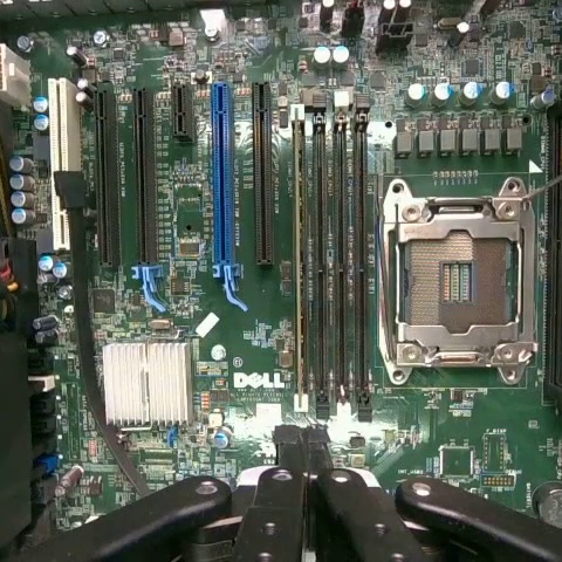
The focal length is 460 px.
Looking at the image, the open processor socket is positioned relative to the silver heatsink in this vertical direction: up.
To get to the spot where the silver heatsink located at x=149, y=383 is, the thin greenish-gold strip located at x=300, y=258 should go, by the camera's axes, 0.077 m left, 0.064 m down and 0.002 m forward.
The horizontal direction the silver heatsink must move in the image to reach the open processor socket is right.
